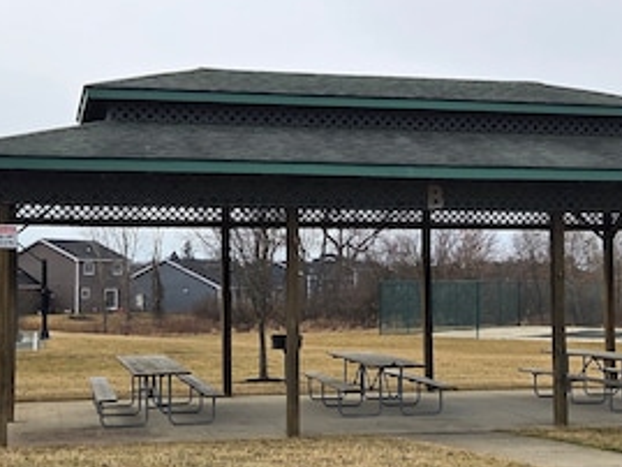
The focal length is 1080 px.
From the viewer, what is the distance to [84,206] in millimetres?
11834

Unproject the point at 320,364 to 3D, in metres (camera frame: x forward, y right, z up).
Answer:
(25.36, 0.22, -3.08)

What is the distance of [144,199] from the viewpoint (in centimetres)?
1145

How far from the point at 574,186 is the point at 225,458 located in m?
5.42

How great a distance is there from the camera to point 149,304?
7216 centimetres

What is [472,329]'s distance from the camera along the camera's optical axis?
1802 inches

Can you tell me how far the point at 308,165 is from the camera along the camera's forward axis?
1073cm

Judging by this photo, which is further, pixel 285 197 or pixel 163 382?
pixel 163 382

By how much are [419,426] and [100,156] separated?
4.90 meters

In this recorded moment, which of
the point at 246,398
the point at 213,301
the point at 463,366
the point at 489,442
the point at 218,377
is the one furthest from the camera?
the point at 213,301

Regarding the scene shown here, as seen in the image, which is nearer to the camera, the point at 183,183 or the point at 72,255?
the point at 183,183

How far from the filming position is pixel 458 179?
11.3m

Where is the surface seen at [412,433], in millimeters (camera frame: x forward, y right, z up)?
(11763, 1114, -2187)

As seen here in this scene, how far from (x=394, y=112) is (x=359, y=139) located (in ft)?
3.83

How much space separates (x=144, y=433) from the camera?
11539 millimetres

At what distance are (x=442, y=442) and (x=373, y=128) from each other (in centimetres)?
407

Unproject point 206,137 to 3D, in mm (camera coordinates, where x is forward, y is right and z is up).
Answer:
(11783, -1138, 1051)

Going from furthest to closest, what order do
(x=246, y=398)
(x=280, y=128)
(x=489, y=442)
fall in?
(x=246, y=398) → (x=280, y=128) → (x=489, y=442)

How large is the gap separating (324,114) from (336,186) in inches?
71.6

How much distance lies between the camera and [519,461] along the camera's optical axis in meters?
9.15

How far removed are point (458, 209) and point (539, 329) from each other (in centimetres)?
3426

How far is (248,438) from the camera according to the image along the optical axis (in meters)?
11.1

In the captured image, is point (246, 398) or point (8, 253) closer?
point (8, 253)
